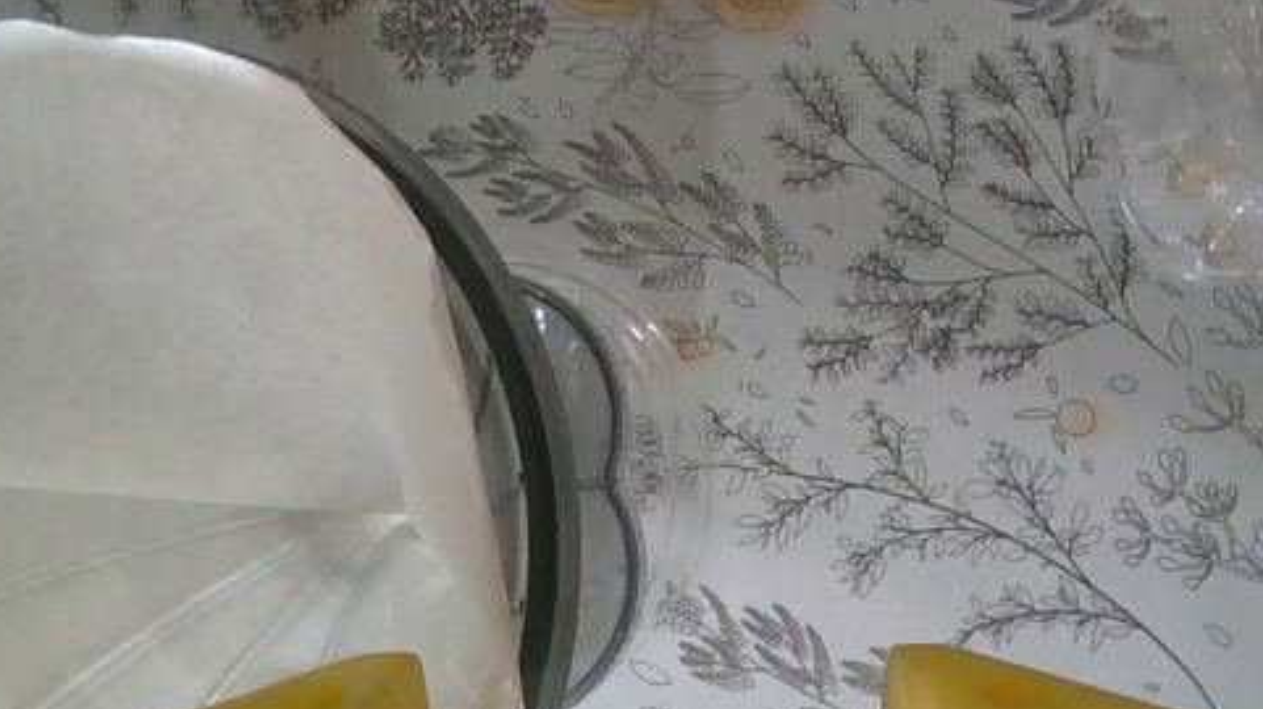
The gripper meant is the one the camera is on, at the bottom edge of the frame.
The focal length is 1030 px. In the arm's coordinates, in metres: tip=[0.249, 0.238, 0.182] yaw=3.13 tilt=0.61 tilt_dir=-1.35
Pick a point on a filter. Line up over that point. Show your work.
Filter: pixel (85, 256)
Spot straight below the gripper: (760, 549)
Gap right in the image ≈ -0.068 m
Gap up in the image ≈ 0.046 m
Image right, in the arm's axes = (cos(yaw), sin(yaw)) = (cos(3.13), sin(3.13)) = (-1.000, 0.012)
Image up, in the arm's axes = (-sin(yaw), cos(yaw)) = (-0.012, -1.000)
Move = gap right × image right + gap up × image up = -0.068 × (-1.000, 0.012) + 0.046 × (-0.012, -1.000) = (0.067, -0.047) m
New position = tip + move = (0.249, 0.238) + (0.067, -0.047) = (0.316, 0.191) m
Length of the move = √(0.067² + (-0.047)²) = 0.082 m
Lined up before moving (within 0.02 m)? 0.082 ≥ 0.02, so no
